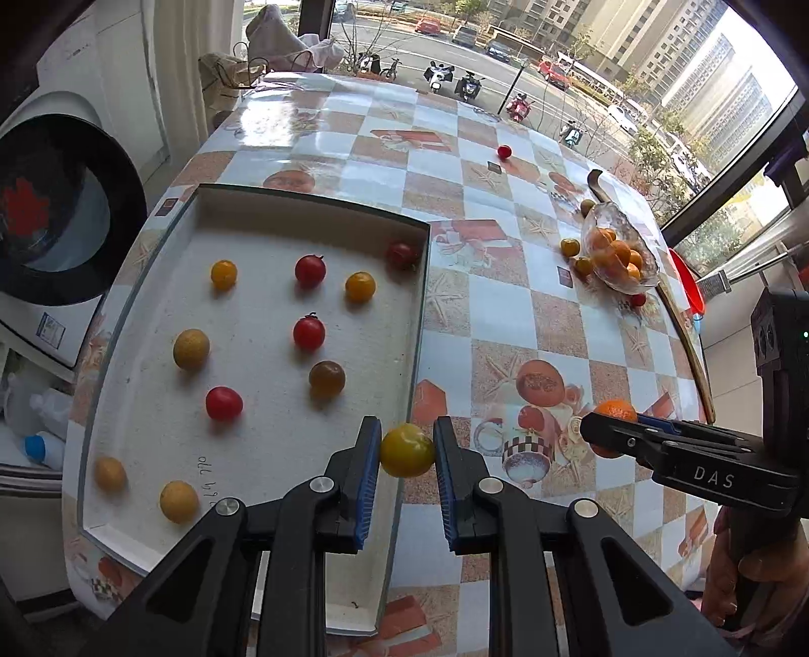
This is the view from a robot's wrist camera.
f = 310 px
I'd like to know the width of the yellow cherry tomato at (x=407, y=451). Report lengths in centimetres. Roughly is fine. It's about 2 cm across.
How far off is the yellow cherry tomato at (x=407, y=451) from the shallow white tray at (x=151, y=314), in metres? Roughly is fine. Just about 0.22 m.
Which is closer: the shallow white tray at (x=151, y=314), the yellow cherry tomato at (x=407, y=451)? The yellow cherry tomato.
